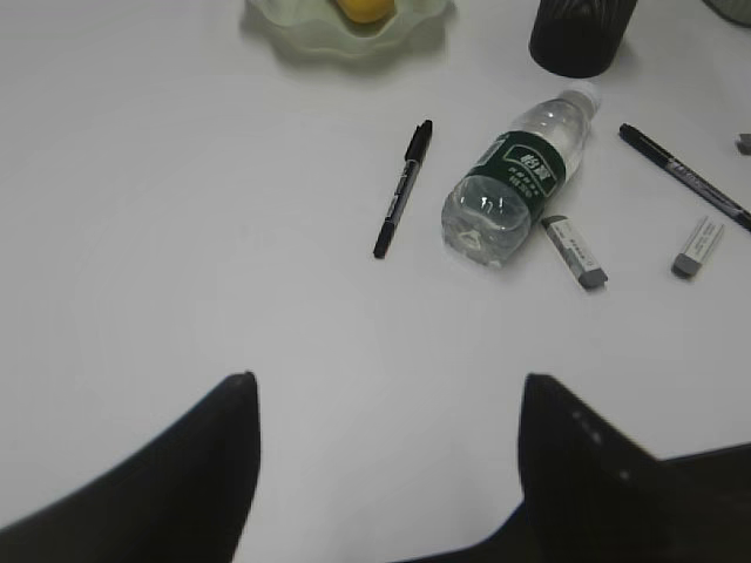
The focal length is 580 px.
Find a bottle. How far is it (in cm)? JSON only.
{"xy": [491, 210], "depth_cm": 37.6}
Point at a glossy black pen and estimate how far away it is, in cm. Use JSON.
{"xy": [420, 140], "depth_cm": 46.2}
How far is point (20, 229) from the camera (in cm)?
41.7
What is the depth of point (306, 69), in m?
0.524
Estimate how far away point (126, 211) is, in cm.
42.8
